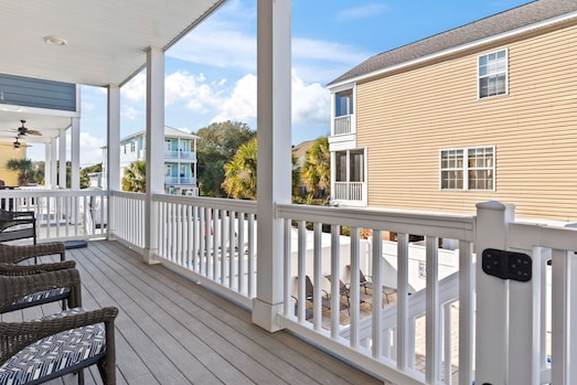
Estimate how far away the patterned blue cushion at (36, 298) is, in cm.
189.2
